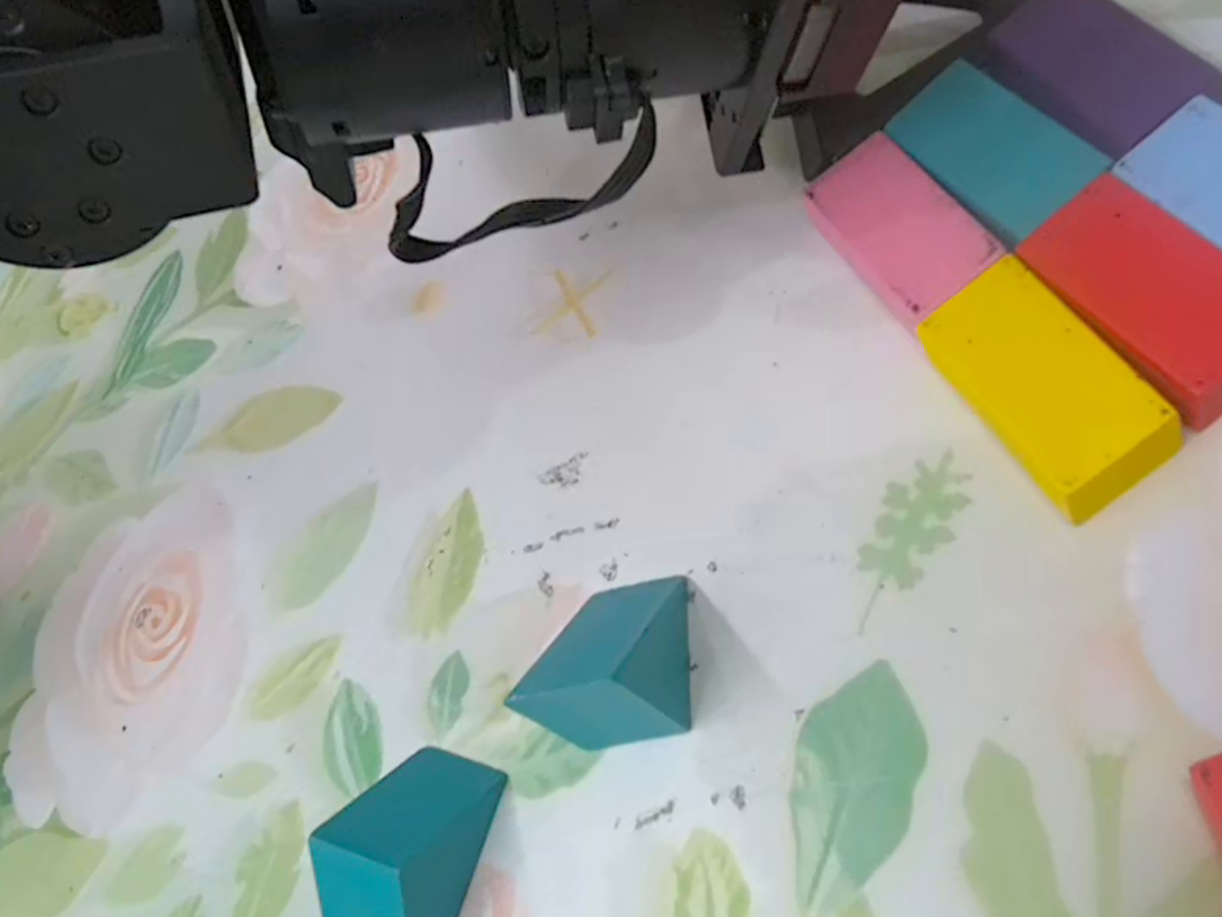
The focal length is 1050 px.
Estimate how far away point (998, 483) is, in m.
0.254
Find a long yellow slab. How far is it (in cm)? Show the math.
Pixel: (1066, 405)
Endpoints: (966, 287), (1137, 481)
Apparent size = √((1137 − 966)² + (481 − 287)²) = 259 px
Actual size ≈ 6.0 cm
Depth = focal length × actual size / apparent size = 1050 × 6.0 / 259 = 24.3 cm
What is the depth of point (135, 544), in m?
0.378
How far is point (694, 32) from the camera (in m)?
0.242
